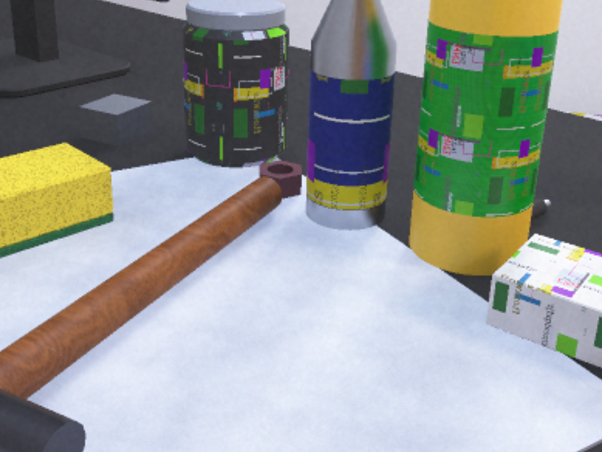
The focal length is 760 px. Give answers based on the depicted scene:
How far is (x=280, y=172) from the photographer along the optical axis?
0.59 metres

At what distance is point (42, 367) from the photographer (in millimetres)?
359

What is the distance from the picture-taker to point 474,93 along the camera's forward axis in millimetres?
428

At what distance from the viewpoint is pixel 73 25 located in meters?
1.11

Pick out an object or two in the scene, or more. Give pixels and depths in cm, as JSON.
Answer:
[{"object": "jar", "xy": [236, 79], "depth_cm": 58.5}, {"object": "bottle", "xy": [491, 34], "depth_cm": 41.2}, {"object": "box", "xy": [593, 308], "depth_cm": 38.8}, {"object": "hammer", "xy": [45, 353], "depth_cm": 36.1}]

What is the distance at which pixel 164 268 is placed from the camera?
1.425 ft

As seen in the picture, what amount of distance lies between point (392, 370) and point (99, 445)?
0.14m

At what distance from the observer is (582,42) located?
2666 mm

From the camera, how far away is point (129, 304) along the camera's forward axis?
40.8cm

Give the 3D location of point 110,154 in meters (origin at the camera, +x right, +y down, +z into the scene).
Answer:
(-0.163, -0.062, 0.651)

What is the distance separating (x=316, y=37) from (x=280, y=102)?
0.13 m

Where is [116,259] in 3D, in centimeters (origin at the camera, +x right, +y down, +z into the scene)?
(-11.6, 2.0, 48.5)

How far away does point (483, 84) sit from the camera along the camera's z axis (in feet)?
1.39
